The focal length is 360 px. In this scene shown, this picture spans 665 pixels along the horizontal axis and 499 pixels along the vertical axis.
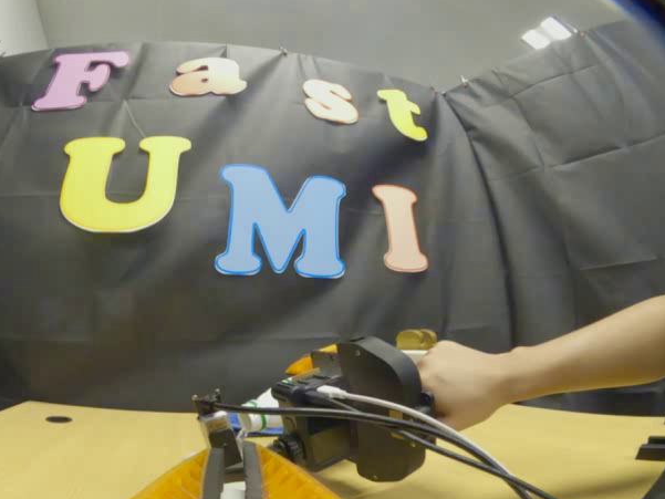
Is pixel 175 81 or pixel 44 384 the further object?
pixel 175 81

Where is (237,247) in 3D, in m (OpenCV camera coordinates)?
(-0.232, -0.008, 0.854)

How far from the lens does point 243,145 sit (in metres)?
0.96

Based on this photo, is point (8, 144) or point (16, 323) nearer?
point (16, 323)

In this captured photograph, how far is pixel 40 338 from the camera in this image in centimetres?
59.6

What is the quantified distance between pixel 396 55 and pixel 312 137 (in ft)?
2.88

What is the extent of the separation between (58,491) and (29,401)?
540 millimetres

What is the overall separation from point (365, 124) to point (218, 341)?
2.989 feet

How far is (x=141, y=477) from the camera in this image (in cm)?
31.7

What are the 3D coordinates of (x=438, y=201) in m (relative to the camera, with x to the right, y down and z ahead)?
(0.366, -0.187, 1.163)

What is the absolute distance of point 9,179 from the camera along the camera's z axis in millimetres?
638

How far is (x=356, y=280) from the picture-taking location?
962 millimetres

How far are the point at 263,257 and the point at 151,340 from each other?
1.178ft

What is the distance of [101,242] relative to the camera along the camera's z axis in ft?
2.35

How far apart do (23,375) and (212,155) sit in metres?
0.83

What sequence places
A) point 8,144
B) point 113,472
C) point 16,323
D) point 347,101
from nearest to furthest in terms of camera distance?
point 113,472
point 16,323
point 8,144
point 347,101

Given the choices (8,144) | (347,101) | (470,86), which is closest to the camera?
(8,144)

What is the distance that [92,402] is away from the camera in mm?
620

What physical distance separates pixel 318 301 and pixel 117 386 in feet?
1.81

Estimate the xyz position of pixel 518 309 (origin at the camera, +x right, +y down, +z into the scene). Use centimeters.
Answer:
(54.0, 16.1, 89.4)

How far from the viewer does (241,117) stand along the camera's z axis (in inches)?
38.80

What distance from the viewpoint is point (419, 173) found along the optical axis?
1.18 meters

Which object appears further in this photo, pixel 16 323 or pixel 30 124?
pixel 30 124
